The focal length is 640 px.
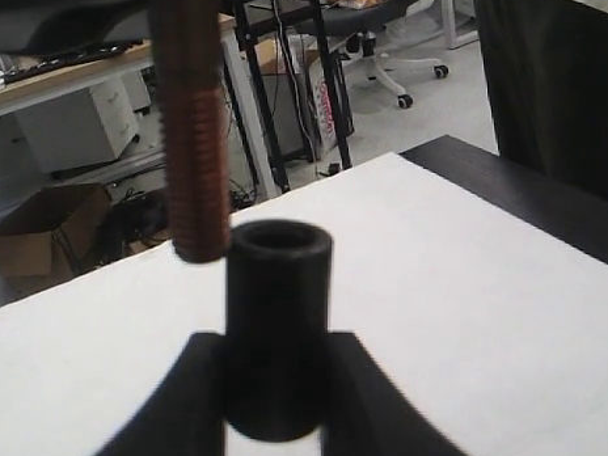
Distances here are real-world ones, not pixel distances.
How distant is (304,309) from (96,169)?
306.0 cm

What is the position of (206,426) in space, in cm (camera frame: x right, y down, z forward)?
(-1.4, 2.8, 9.3)

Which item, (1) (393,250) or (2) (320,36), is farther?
(2) (320,36)

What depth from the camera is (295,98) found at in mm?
2415

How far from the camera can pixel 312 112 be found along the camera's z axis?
8.093 feet

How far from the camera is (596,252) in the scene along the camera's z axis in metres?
0.525

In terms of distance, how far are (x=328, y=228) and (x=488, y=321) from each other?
207mm

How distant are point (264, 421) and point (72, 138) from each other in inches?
119.55

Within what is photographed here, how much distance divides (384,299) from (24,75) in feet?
4.532

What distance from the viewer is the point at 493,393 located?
42.2cm

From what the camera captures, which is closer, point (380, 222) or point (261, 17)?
point (380, 222)

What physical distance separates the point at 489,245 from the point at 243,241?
0.485 metres

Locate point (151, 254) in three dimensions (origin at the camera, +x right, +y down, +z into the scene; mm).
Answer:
(-160, 28, 670)

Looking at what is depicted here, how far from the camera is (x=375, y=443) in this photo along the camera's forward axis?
3.24 inches

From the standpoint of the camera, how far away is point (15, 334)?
594mm

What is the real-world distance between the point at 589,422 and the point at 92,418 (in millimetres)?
333

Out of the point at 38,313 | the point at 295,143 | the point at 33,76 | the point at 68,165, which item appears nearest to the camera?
the point at 38,313

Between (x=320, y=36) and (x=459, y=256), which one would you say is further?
(x=320, y=36)

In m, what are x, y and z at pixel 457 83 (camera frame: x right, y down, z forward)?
(0.684, -0.645, 2.887)

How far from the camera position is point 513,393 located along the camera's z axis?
41.9cm

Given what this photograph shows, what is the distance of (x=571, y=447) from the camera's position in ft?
1.238

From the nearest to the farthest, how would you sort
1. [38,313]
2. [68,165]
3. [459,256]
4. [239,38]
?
[459,256]
[38,313]
[239,38]
[68,165]

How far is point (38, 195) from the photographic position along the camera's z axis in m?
2.158
